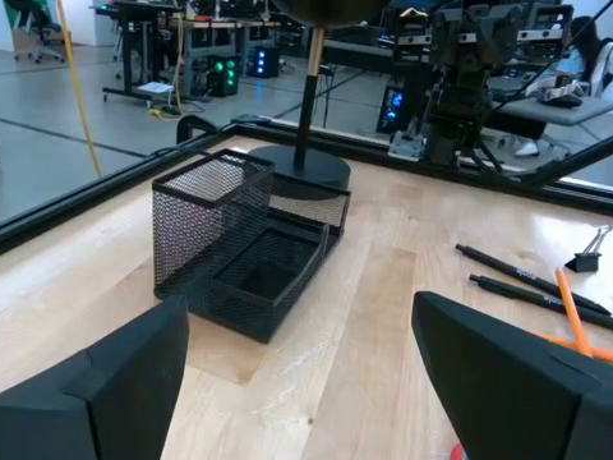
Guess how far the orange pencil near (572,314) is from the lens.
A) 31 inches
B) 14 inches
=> B
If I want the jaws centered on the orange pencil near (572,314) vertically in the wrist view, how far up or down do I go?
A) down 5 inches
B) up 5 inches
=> A
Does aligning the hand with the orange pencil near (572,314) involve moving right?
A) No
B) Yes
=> B
